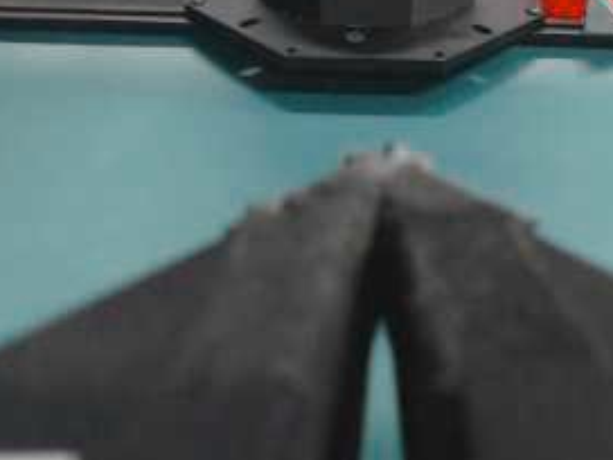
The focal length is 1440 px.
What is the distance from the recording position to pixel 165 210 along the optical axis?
0.691m

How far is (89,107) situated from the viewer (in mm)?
780

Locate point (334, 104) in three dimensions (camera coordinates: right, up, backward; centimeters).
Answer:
(1.5, 6.8, -78.3)

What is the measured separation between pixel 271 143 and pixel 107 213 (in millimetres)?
103

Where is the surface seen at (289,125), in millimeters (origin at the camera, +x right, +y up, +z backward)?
(-9, 56, -764)

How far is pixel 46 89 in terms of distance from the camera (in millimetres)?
796

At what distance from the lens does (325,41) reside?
2.573ft

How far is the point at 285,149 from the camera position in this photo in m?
0.742

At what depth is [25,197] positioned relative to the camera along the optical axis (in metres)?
0.700

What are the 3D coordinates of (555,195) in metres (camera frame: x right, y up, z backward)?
(0.123, 0.017, -0.707)

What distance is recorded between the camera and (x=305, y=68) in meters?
0.779

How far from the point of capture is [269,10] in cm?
81.5

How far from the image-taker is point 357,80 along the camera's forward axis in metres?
0.787
